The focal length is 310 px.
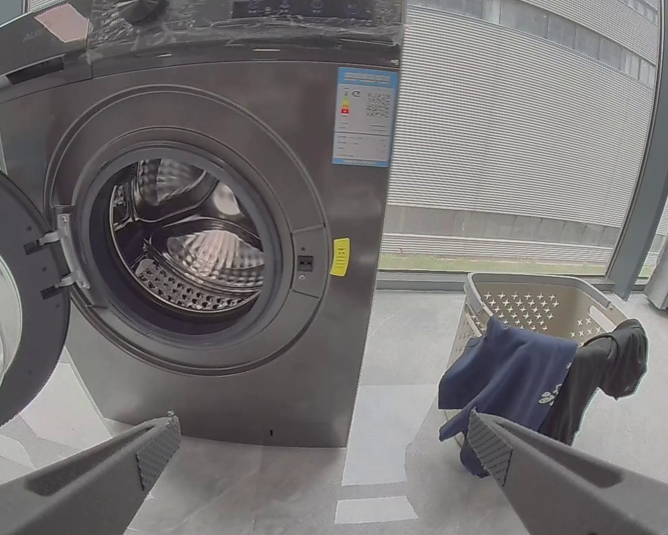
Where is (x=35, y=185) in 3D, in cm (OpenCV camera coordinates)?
(-44.9, -12.4, 34.0)

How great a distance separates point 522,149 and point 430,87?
0.47m

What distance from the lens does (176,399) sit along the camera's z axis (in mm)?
543

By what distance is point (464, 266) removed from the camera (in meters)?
1.36

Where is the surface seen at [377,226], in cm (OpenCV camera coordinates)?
(5.5, -5.1, 39.2)

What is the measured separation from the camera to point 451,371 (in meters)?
0.59

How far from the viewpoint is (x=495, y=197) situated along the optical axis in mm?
1217

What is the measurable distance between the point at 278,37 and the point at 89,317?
0.53 m

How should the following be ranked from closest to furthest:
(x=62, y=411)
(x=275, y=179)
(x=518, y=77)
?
(x=275, y=179) → (x=62, y=411) → (x=518, y=77)

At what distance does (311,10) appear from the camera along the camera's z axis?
264 millimetres

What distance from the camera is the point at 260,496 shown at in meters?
0.52

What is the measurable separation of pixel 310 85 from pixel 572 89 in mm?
1366

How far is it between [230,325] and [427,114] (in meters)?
1.02

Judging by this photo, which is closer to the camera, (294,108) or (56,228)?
(294,108)

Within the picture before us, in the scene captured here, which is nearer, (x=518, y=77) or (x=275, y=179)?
(x=275, y=179)

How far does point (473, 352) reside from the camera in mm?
555

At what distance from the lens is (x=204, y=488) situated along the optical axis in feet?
1.70

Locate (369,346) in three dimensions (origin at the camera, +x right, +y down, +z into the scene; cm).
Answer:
(11.4, 25.0, 96.9)

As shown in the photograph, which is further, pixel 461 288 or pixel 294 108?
pixel 461 288

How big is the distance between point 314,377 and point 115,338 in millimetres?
365

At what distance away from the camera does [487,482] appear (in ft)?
1.84

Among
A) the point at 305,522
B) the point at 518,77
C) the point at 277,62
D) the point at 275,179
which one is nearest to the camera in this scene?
the point at 277,62

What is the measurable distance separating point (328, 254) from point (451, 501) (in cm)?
57.3
